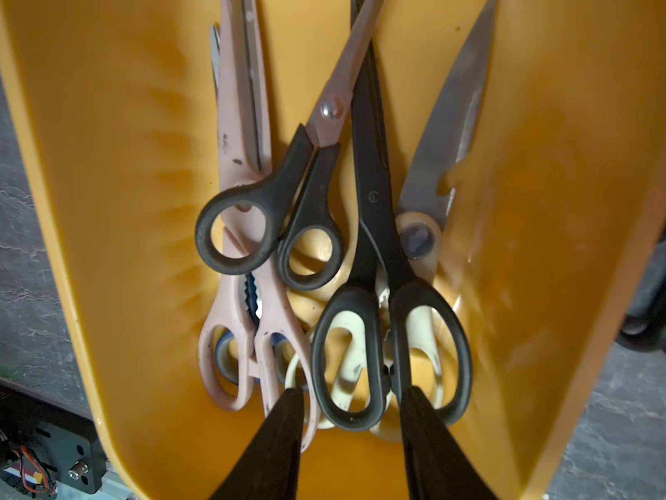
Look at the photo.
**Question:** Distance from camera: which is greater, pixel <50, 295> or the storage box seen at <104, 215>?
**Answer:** pixel <50, 295>

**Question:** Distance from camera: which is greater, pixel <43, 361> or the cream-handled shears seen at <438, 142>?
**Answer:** pixel <43, 361>

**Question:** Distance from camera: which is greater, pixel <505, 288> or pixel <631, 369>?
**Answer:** pixel <631, 369>

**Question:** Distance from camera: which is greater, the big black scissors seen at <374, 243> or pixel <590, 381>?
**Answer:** the big black scissors seen at <374, 243>

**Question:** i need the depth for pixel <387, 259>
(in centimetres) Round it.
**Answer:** 12 centimeters

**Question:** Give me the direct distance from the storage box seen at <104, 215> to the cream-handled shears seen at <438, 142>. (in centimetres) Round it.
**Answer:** 13 centimeters

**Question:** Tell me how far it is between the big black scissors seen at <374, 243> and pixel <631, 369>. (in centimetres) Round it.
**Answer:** 14 centimeters

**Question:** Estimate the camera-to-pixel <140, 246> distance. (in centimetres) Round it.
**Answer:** 12 centimeters

